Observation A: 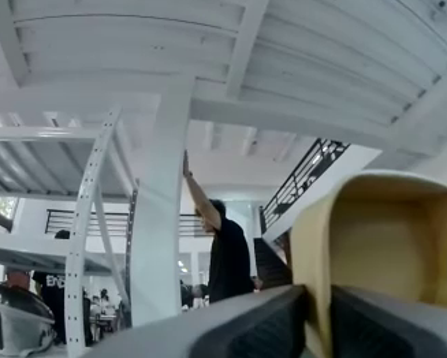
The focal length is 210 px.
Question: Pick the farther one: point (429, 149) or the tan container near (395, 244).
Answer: Point (429, 149).

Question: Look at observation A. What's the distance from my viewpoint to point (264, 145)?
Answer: About 637 cm.

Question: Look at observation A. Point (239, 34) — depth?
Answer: About 122 cm.

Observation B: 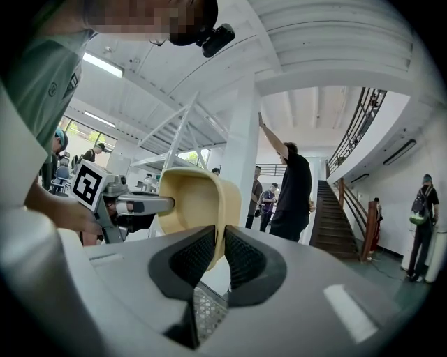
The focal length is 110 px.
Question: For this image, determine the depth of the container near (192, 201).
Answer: About 17 cm.

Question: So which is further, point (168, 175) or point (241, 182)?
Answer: Point (241, 182).

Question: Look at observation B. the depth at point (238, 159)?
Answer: About 81 cm.

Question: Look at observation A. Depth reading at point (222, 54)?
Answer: About 146 cm.

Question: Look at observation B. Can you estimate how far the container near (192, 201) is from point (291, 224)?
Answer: About 99 cm.

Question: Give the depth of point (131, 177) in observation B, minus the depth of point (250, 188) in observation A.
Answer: -303 cm.

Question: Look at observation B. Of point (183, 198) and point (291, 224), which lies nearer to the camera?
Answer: Point (183, 198).

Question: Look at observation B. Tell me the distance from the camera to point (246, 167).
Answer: About 80 cm.

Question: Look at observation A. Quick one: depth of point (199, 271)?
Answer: About 546 cm.

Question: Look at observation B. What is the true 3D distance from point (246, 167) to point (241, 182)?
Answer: About 13 cm.

